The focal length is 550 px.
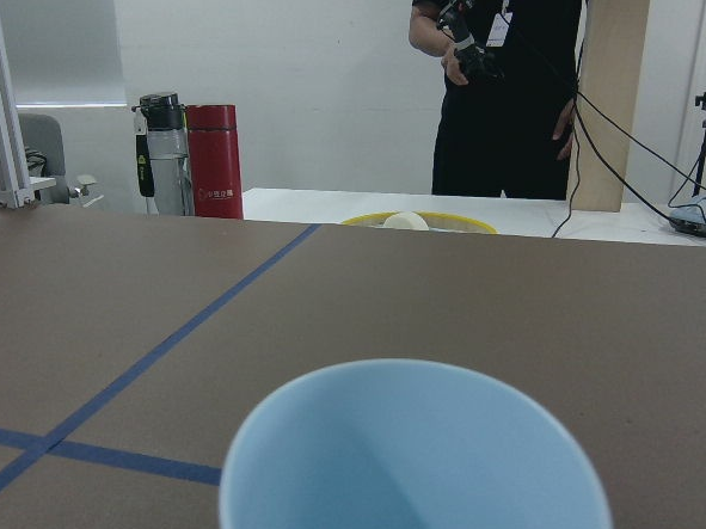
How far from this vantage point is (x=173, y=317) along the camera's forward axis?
39.0 centimetres

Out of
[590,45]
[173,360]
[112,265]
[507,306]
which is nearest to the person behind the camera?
[173,360]

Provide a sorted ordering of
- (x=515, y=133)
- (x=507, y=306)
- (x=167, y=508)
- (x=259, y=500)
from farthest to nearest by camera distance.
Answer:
(x=515, y=133) → (x=507, y=306) → (x=167, y=508) → (x=259, y=500)

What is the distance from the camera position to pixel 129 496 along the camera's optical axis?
0.735 ft

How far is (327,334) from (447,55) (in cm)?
126.8

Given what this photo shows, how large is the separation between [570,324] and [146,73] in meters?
2.66

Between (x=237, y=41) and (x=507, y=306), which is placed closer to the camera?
(x=507, y=306)

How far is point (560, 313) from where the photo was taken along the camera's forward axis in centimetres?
38.8

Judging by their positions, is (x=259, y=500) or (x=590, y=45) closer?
(x=259, y=500)

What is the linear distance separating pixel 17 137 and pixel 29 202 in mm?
80

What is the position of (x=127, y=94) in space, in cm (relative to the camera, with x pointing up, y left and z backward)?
(81.0, 107.7, -264.9)

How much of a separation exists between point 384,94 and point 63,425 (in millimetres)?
2298

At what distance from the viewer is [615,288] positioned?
43.0cm

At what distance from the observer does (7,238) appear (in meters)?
0.58

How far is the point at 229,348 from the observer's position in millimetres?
344

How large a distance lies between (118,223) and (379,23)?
196.8 cm

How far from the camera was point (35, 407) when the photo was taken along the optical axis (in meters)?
0.28

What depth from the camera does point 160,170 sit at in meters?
0.80

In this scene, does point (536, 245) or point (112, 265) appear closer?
point (112, 265)

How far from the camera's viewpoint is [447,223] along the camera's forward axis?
2.642ft

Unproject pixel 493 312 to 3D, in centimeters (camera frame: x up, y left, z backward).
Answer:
(-3.4, -10.0, -39.1)

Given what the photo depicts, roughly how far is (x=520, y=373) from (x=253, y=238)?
34.0 cm

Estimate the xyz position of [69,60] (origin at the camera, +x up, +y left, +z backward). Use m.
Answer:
(0.981, 1.359, -2.661)
